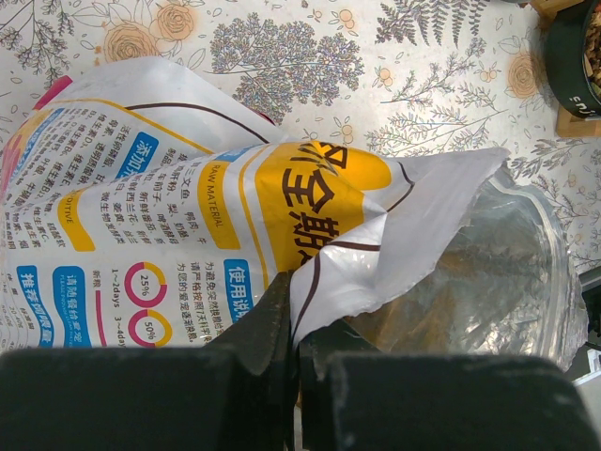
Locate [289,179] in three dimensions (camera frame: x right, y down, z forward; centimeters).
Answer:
(-0.3, -1.4, 12.9)

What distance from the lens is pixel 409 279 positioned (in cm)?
10.7

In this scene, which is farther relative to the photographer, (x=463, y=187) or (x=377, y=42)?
(x=377, y=42)

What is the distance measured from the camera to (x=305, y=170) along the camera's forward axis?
0.424 feet

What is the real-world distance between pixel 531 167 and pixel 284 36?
288 mm

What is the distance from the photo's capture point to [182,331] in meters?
0.161

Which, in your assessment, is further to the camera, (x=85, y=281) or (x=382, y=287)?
(x=85, y=281)

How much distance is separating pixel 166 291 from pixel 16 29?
0.859ft

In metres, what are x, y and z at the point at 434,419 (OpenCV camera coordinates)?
(0.010, 0.015, 0.030)

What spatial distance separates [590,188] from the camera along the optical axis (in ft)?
1.470

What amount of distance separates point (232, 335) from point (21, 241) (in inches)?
5.27

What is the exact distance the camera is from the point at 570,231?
1.481ft

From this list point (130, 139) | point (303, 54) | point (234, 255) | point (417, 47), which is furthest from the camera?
point (417, 47)

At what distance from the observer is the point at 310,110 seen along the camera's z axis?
35.4 cm

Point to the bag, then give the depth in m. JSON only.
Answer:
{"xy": [181, 215], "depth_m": 0.145}

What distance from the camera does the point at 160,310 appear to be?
0.528 feet

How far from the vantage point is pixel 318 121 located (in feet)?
1.173

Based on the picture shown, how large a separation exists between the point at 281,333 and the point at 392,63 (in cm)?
33.6
